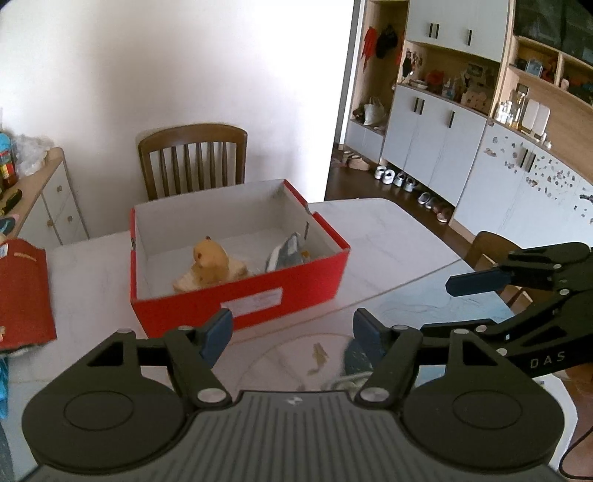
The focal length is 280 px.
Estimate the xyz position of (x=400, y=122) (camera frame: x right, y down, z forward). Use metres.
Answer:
(1.001, -1.159, 2.270)

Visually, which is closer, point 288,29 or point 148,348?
point 148,348

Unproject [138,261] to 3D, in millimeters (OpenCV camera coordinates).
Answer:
(-206, 19, 329)

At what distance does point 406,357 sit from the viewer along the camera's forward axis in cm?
7.6

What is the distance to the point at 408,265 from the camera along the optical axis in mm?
515

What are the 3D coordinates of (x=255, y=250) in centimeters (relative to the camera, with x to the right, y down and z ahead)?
(-6.8, 0.7, 50.1)

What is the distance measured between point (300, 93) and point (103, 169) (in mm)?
922

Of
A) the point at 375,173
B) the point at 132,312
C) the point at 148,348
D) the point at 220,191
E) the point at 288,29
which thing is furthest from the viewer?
the point at 375,173

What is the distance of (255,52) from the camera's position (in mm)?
918

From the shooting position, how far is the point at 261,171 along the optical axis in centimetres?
130.9

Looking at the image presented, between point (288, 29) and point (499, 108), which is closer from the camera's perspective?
point (288, 29)

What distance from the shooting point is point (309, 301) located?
15.78 inches

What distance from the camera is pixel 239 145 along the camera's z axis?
1.07 m

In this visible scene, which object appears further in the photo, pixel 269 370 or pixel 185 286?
pixel 185 286

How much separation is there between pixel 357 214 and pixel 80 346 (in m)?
0.61

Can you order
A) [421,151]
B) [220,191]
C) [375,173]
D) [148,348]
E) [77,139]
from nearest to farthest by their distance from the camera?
[148,348]
[220,191]
[77,139]
[421,151]
[375,173]

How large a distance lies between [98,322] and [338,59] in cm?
133.6

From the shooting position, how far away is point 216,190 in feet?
1.47

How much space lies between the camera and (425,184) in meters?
2.23

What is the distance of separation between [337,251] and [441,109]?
7.090ft

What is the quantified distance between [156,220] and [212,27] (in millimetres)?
868

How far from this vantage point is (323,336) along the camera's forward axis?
378 mm

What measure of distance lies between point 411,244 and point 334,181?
2.03 meters
